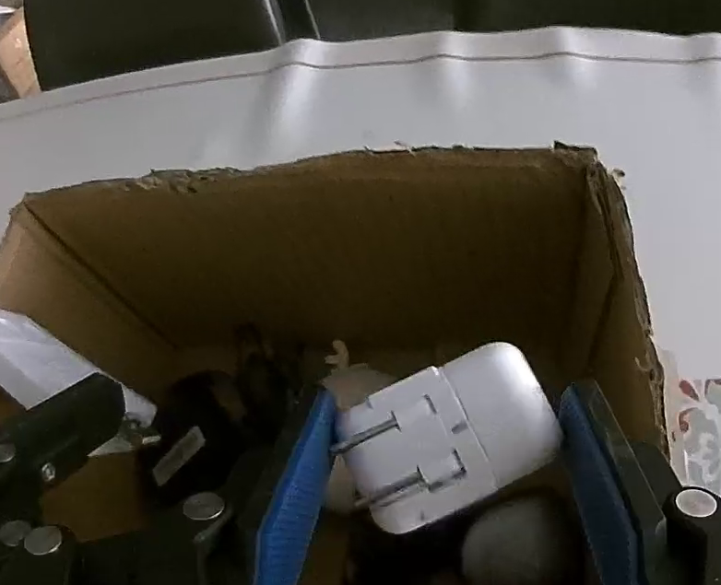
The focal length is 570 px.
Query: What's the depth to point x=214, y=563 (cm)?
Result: 7.1 cm
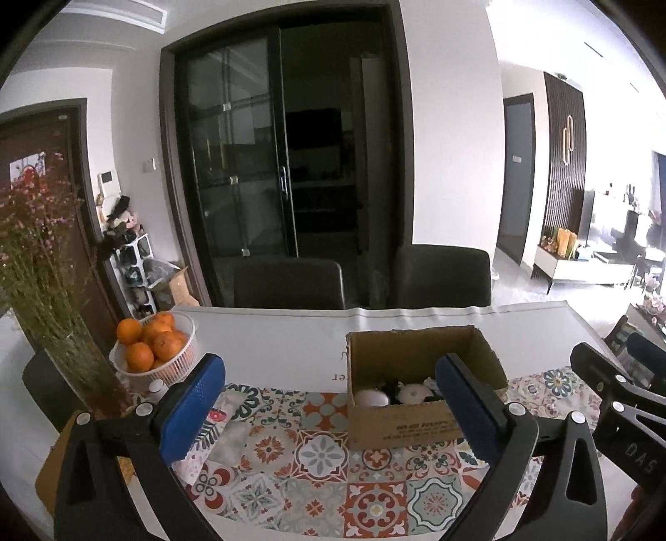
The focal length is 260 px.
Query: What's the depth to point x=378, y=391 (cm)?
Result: 38.7 cm
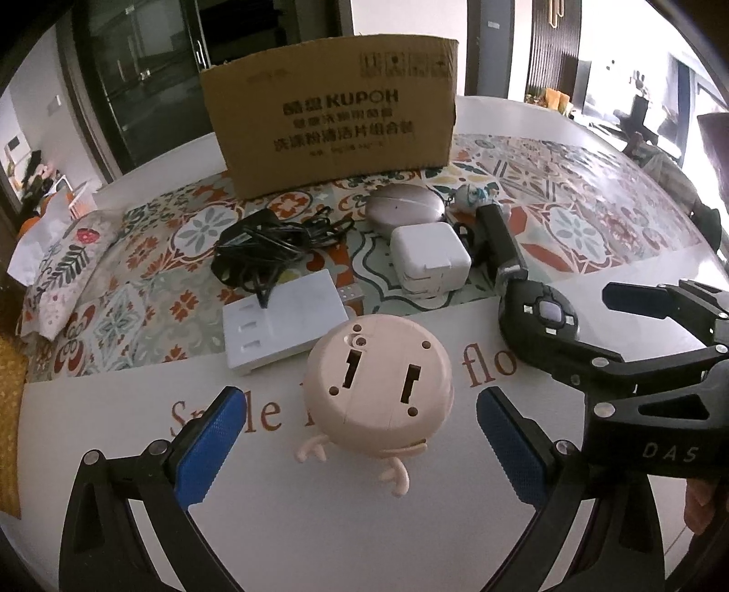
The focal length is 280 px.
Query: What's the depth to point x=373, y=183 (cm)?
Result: 26.4 cm
